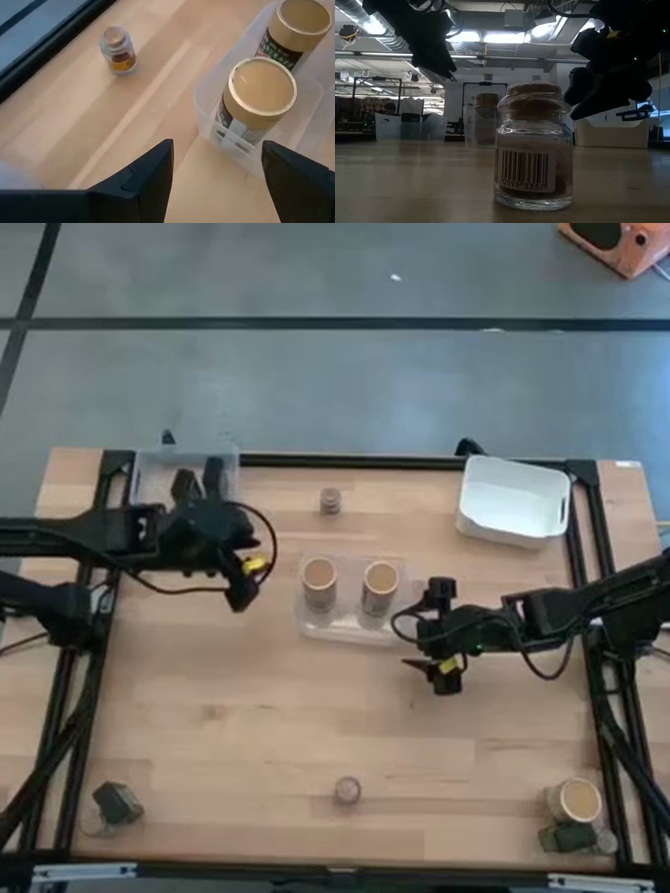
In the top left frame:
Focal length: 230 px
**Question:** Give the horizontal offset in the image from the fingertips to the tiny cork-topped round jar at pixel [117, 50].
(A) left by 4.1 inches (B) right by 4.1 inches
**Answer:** A

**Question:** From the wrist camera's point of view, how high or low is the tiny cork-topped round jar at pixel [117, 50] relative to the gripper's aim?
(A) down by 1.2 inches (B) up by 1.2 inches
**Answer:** B

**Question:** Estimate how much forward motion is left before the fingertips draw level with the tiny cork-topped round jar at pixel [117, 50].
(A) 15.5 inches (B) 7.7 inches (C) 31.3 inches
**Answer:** B

